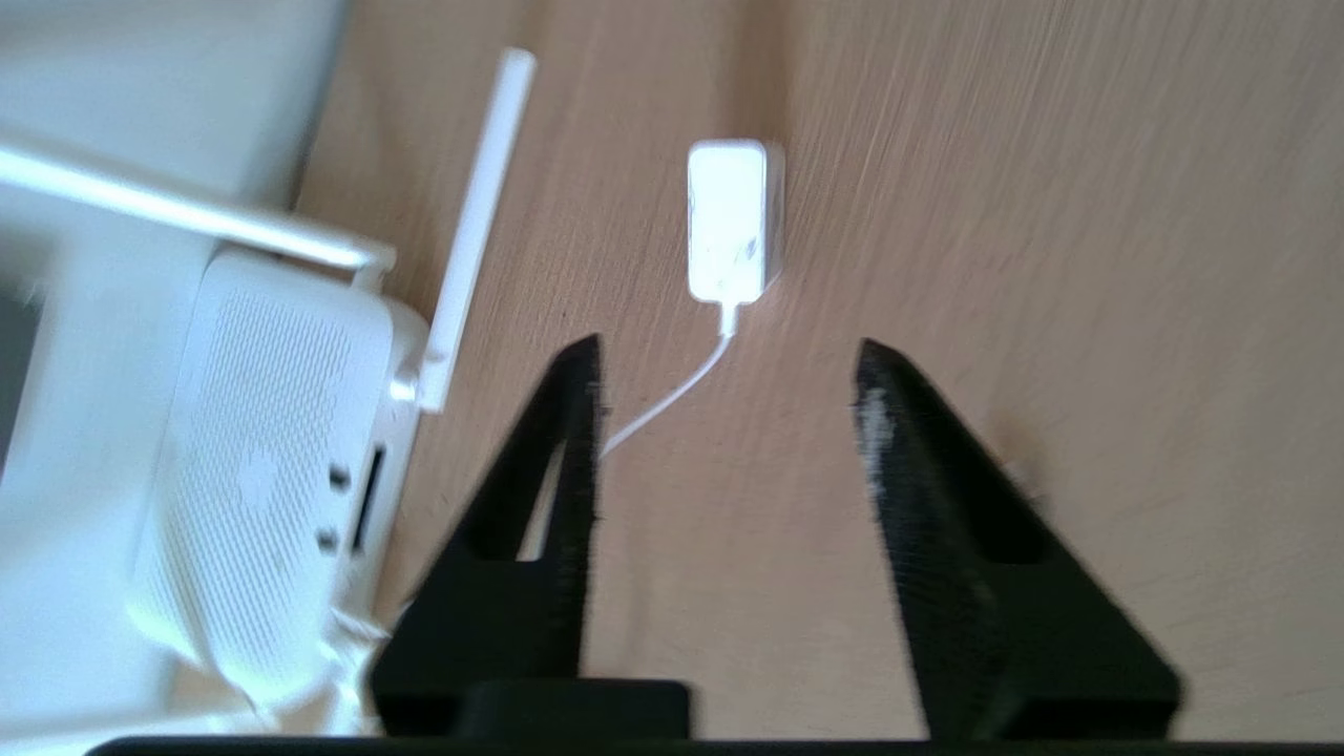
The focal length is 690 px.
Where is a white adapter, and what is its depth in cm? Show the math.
Pixel: (735, 166)
Opposite edges: (735, 140), (735, 305)
Apparent size = 305 - 140 = 165 px
True size ≈ 5.7 cm
Distance = focal length * true size / apparent size = 690 * 5.7 / 165 = 23.8 cm
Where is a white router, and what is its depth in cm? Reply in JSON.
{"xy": [315, 374], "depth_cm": 30.4}
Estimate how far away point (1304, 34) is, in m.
0.23
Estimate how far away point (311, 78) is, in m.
0.34
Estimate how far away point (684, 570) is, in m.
0.28
